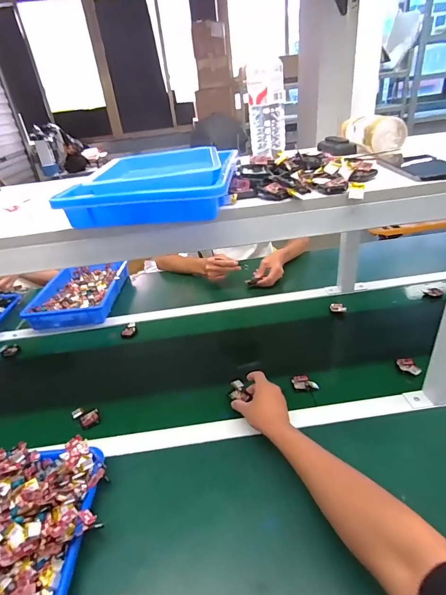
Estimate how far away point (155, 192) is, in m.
0.483
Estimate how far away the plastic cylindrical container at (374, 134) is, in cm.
68.4
